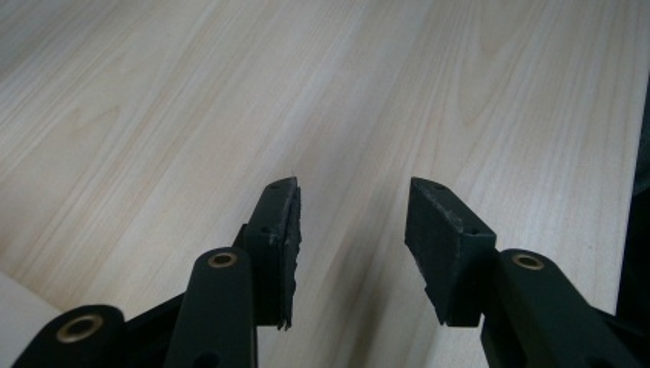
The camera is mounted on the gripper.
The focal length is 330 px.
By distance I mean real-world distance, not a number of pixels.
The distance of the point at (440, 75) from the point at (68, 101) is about 19.8cm.
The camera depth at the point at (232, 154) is 15.7cm.
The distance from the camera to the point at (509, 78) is 15.7cm.
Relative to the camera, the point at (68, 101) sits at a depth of 18.0cm.
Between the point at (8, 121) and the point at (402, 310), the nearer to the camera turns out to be the point at (402, 310).
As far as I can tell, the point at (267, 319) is 7.8cm from the camera.
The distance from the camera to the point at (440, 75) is 16.2cm.
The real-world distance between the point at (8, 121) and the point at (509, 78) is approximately 26.1cm.
